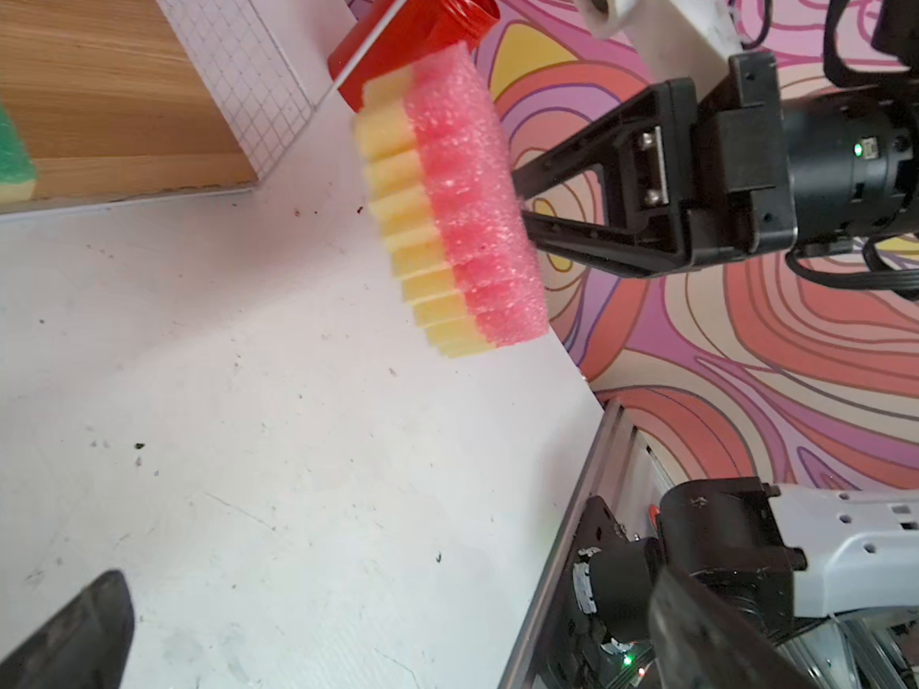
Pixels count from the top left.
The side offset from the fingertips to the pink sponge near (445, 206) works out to 0.7 inches right.
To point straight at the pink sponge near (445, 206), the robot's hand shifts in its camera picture up.
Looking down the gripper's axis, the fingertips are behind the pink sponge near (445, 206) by 4.2 inches.
